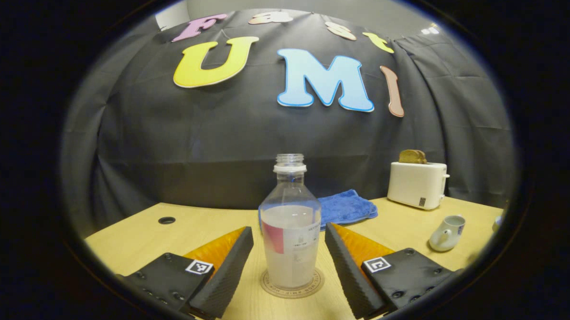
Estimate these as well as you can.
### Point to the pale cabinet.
Pale cabinet not visible

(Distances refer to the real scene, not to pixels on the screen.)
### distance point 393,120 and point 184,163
Around 0.896 m

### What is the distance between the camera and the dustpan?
No dustpan in view

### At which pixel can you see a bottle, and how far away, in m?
290,226, 0.128 m

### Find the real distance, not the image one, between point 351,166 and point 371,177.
Around 0.116 m

